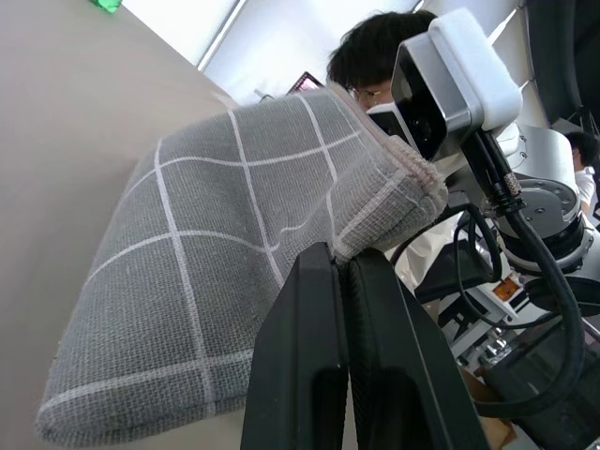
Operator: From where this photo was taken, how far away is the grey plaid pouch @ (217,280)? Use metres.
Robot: Around 0.106 m
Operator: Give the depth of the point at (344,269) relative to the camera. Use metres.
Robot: Around 0.084 m
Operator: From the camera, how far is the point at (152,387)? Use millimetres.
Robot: Around 85 mm
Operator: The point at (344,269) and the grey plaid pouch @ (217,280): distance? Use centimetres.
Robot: Around 4.1 cm
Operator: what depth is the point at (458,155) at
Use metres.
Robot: Around 0.149 m
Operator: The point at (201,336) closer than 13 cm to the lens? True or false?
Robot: True
